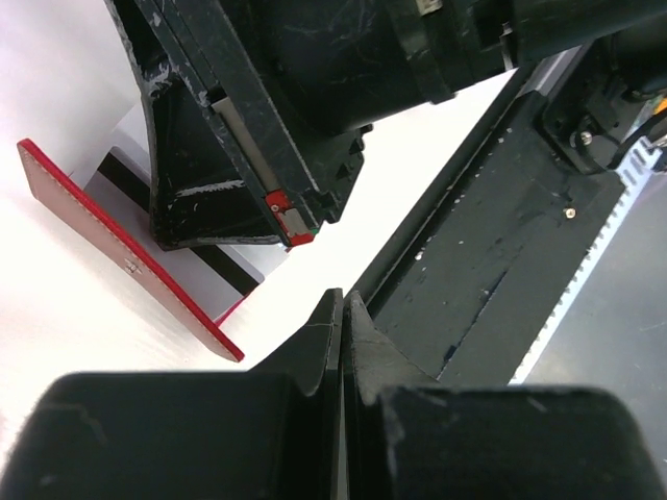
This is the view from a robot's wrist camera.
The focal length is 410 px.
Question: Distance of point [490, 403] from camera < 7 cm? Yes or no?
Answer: yes

